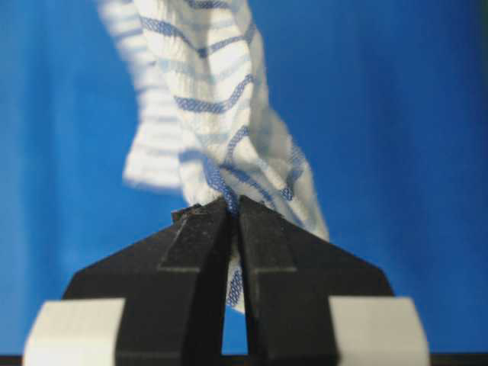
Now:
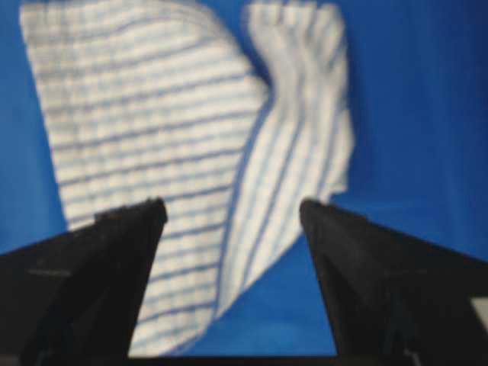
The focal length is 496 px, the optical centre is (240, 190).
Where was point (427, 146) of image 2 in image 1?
[355, 191]
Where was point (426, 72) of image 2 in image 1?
[352, 129]
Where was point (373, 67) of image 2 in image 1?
[307, 126]
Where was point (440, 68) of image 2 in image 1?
[364, 126]
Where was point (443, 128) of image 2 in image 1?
[368, 176]
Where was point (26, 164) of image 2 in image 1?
[10, 209]
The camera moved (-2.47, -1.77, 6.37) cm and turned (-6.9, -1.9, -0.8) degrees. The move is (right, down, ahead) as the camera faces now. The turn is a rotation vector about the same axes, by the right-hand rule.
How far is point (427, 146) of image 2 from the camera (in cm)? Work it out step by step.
Same point in image 1: (355, 191)
Lens distortion: small
With the camera's turn undone = (355, 191) rotated by (6.9, 1.9, 0.8) degrees = (374, 132)
Shift in x = 374 - 427 = -53 px
Pixels from centre = 374 - 240 = 134 px
Depth = (focal length × move right - pixels from centre × move ahead) / shift = (496 × (-2.47) - 134 × 6.37) / (-53) = (-1225.12 - 853.58) / (-53) = -2078.7 / (-53) = 39.2 cm
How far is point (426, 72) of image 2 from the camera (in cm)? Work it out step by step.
Same point in image 1: (352, 129)
Lens distortion: small
With the camera's turn undone = (352, 129) rotated by (6.9, 1.9, 0.8) degrees = (373, 68)
Shift in x = 373 - 426 = -53 px
Pixels from centre = 373 - 240 = 133 px
Depth = (focal length × move right - pixels from centre × move ahead) / shift = (496 × (-2.47) - 133 × 6.37) / (-53) = (-1225.12 - 847.21) / (-53) = -2072.33 / (-53) = 39.1 cm
